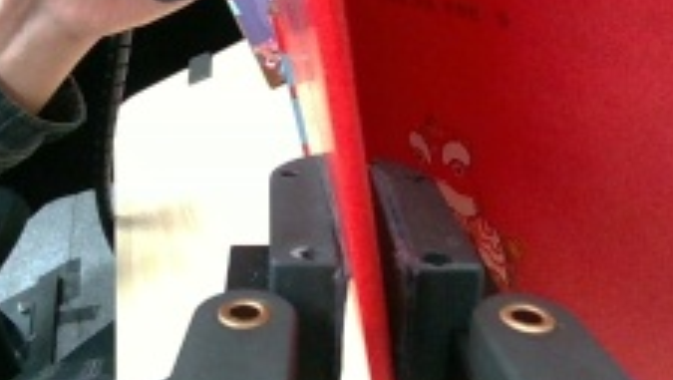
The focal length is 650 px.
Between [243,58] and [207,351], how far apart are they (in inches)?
19.33

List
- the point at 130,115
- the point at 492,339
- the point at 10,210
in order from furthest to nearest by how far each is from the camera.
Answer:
the point at 130,115 → the point at 10,210 → the point at 492,339

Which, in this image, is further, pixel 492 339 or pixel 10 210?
pixel 10 210

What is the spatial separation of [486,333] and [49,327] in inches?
64.16

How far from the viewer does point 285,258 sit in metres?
0.078

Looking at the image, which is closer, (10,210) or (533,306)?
(533,306)

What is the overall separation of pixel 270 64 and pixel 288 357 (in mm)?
432

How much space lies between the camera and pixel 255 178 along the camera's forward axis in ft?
1.329

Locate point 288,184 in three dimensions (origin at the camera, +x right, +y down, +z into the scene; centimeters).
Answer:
(-0.8, -0.1, 10.1)

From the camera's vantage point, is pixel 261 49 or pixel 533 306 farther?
pixel 261 49

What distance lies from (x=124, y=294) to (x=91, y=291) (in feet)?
4.407

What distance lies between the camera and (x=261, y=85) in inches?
19.29

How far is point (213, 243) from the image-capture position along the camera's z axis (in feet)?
1.224

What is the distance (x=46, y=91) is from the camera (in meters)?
0.319

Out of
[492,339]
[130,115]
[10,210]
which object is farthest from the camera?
[130,115]

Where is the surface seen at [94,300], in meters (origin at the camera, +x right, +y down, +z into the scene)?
(-0.602, 0.274, 1.572)

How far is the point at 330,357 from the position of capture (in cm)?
7.9

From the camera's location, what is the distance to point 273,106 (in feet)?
1.516

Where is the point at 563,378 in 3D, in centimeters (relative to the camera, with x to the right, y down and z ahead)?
(2.1, 1.7, 6.3)

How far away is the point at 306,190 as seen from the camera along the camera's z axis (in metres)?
0.098

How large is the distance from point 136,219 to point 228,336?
0.373 metres

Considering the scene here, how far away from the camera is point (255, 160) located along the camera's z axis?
1.377 feet
